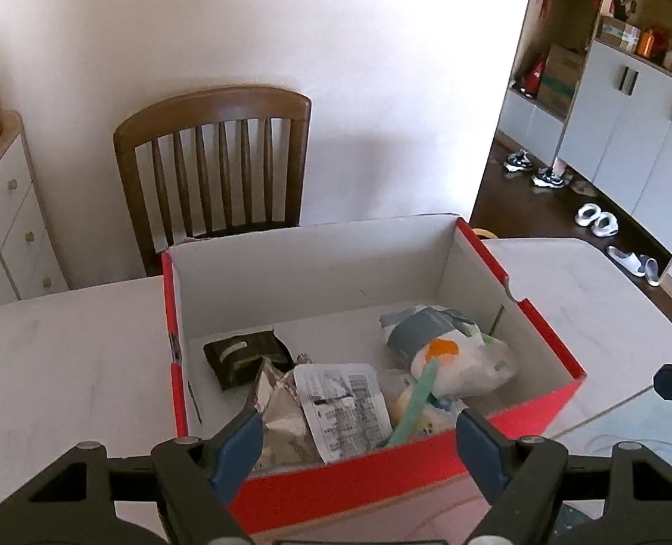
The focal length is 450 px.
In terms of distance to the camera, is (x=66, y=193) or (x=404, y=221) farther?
(x=66, y=193)

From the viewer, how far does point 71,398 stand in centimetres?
34.7

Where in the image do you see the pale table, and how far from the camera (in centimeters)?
(8, 379), 34.8 centimeters

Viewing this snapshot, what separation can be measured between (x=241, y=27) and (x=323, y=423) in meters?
0.882

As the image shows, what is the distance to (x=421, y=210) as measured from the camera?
1.381 meters

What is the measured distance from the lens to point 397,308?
0.467 metres

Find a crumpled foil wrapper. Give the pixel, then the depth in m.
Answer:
(279, 420), 0.316 m

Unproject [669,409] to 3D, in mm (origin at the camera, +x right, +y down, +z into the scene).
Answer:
(378, 148, 384)

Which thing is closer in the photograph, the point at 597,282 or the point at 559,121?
the point at 597,282

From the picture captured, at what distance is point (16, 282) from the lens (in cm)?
74.2

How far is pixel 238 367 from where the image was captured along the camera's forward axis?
1.175ft

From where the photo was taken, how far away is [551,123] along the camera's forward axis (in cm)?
239.0

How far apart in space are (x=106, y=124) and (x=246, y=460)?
1022 mm

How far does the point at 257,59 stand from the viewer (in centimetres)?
93.2

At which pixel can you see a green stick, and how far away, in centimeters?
(413, 409), 32.0 centimeters

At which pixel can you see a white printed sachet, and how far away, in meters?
(344, 412), 0.321 meters

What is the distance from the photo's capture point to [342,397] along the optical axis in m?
0.330

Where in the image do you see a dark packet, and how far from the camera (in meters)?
(246,355), 0.366 meters

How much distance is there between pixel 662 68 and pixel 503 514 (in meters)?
2.409

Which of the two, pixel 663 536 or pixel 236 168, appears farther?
pixel 236 168

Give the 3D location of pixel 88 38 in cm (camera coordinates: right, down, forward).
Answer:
(-53.6, -51.6, 75.8)

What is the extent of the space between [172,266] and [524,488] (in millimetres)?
319

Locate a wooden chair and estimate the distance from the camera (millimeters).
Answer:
(222,165), 1021 millimeters
